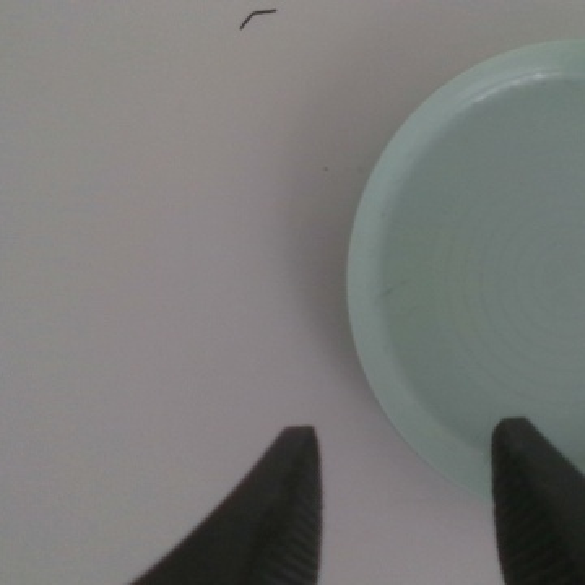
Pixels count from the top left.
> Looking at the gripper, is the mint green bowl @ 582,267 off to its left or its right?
Right.
